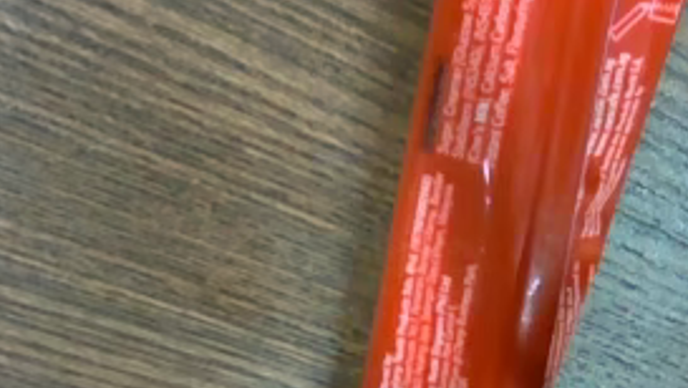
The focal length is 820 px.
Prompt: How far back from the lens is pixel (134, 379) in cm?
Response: Around 11.2 centimetres

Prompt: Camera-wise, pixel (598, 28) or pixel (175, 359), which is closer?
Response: Pixel (598, 28)

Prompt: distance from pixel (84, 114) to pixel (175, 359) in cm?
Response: Around 3.4 centimetres

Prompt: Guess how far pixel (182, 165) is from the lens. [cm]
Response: Around 10.2 centimetres

